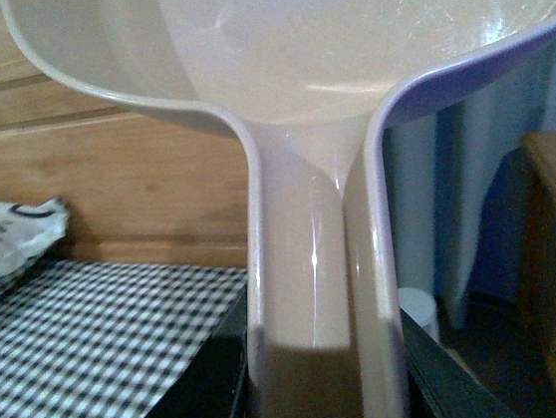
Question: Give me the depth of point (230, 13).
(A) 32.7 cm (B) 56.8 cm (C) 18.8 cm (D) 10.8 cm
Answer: (C)

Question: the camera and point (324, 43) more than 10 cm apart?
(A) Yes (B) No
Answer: (A)

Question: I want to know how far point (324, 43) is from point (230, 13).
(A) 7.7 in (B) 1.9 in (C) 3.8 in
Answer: (B)

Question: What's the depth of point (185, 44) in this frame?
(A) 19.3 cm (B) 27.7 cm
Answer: (A)

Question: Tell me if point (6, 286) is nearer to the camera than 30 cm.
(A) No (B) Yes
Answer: (A)

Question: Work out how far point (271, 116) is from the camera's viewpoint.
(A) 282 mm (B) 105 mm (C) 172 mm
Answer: (C)

